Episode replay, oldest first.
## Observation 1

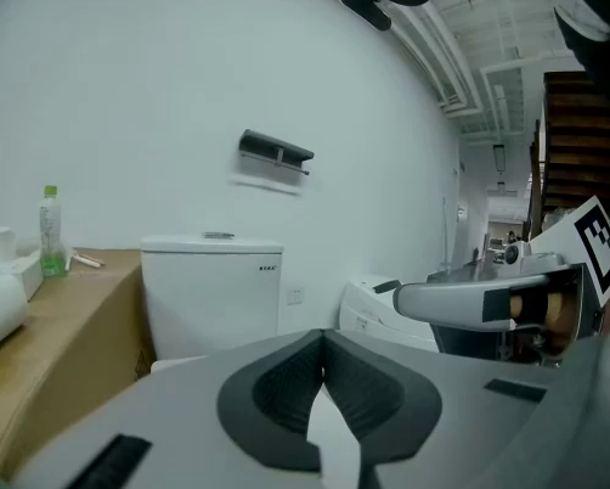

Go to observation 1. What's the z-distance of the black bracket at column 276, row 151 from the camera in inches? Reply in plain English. The depth is 26.5 inches.
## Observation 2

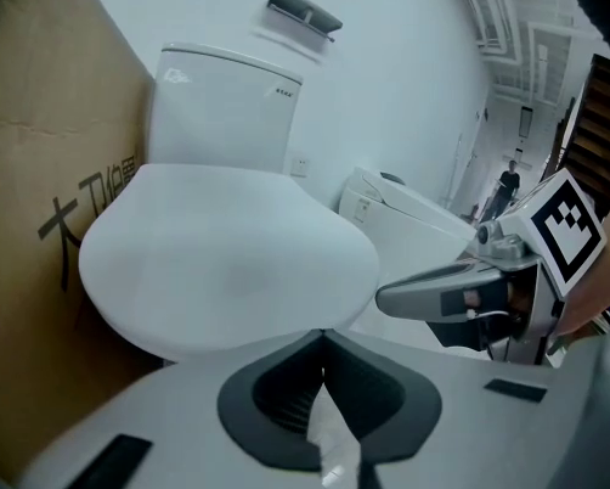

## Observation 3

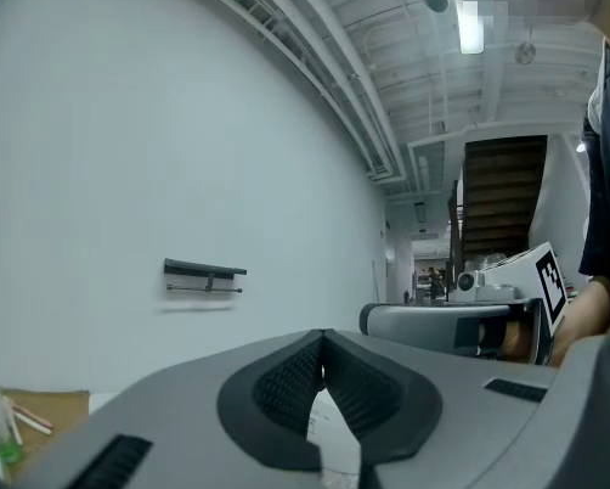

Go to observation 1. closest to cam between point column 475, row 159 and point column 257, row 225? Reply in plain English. Looks like point column 257, row 225.
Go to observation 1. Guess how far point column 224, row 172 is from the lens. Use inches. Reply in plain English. 24.4 inches or so.
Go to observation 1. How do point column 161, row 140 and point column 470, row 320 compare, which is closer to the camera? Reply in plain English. Point column 470, row 320 is closer.
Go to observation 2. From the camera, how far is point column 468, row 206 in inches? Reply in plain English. Approximately 117.0 inches.
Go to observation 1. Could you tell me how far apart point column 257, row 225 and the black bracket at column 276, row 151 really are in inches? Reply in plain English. Approximately 12.0 inches.
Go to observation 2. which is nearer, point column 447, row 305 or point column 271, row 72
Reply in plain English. That would be point column 447, row 305.
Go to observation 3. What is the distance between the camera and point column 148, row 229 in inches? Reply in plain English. Point column 148, row 229 sits about 20.1 inches away.
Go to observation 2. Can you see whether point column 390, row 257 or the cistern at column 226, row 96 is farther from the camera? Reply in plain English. Point column 390, row 257 is further away.
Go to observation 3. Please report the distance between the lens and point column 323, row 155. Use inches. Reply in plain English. The camera is 57.5 inches from point column 323, row 155.
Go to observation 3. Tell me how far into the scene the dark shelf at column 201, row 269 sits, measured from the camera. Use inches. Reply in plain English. About 22.3 inches.
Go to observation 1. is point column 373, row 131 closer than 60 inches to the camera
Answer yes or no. yes
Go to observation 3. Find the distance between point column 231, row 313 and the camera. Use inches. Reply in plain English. That's 29.0 inches.
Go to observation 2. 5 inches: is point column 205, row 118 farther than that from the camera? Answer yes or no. yes
